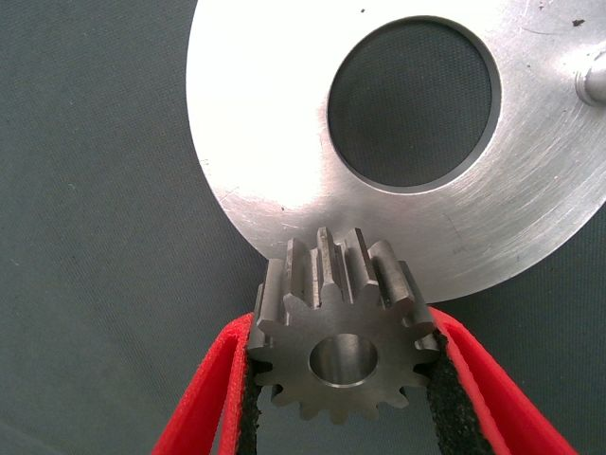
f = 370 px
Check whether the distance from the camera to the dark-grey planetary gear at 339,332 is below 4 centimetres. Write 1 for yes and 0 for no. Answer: 0
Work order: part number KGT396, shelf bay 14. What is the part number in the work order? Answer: The part number is KGT396.
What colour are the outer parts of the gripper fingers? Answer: The outer parts of the gripper fingers are red.
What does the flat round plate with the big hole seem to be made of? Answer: Shiny metal
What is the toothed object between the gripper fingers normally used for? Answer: Transmitting rotation in machinery
